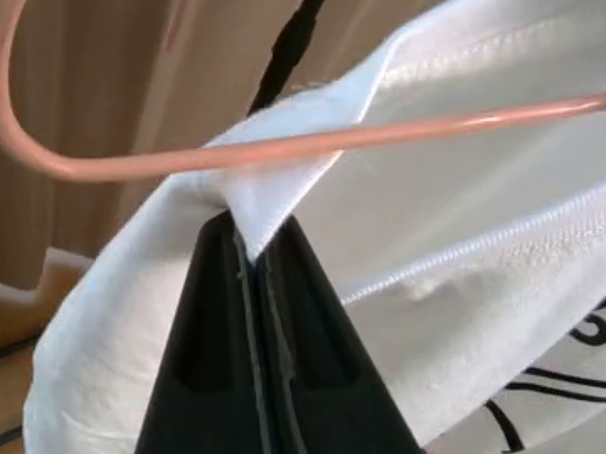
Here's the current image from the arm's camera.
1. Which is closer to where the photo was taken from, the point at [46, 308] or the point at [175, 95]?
The point at [175, 95] sits closer.
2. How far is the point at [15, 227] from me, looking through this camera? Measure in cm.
Approximately 91.6 centimetres.
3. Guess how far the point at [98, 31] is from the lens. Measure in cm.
Around 67.5 centimetres.
